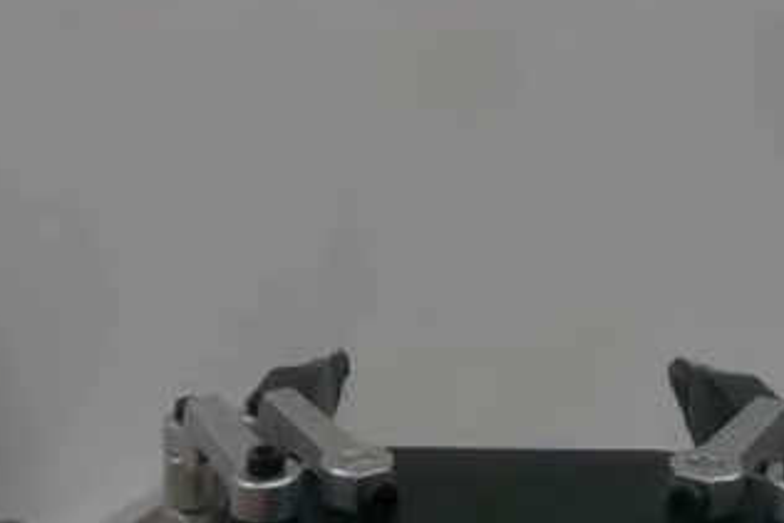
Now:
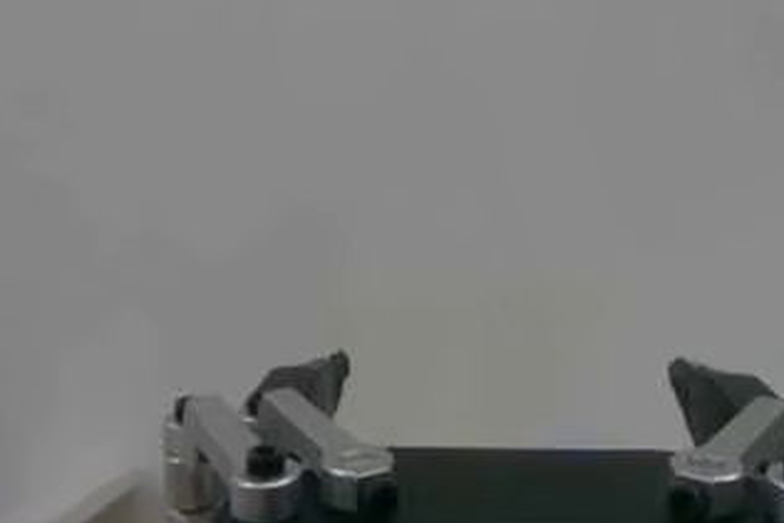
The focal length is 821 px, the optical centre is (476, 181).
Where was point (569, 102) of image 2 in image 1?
[620, 142]
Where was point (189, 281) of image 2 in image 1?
[234, 298]
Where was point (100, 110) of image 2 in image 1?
[157, 125]
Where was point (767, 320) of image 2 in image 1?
out of view
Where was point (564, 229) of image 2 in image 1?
[609, 268]
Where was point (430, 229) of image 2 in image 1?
[475, 260]
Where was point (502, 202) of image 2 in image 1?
[548, 237]
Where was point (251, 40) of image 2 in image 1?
[308, 65]
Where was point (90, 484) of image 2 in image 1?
[123, 495]
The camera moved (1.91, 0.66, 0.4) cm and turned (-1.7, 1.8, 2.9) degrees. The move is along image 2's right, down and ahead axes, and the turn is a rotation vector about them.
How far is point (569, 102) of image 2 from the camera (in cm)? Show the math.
Same point in image 1: (620, 142)
Lens distortion: small
With the camera's turn undone = (620, 142) rotated by (1.7, -1.8, -2.9) degrees = (591, 111)
Parallax in x = 591 - 569 = 22 px
Pixels from centre = 591 - 476 = 115 px
Depth = (focal length · move right - pixels from centre · move ahead) / parallax = (821 · 1.91 - 115 · 0.4) / 22 = (1568.11 - 46) / 22 = 1522.11 / 22 = 69.2 cm
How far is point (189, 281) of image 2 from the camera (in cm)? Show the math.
Same point in image 1: (234, 298)
Lens distortion: small
With the camera's turn undone = (234, 298) rotated by (1.7, -1.8, -2.9) degrees = (212, 287)
Parallax in x = 212 - 189 = 23 px
Pixels from centre = 212 - 476 = -264 px
Depth = (focal length · move right - pixels from centre · move ahead) / parallax = (821 · 1.91 - (-264) · 0.4) / 23 = (1568.11 - (-105.6)) / 23 = 1673.71 / 23 = 72.8 cm
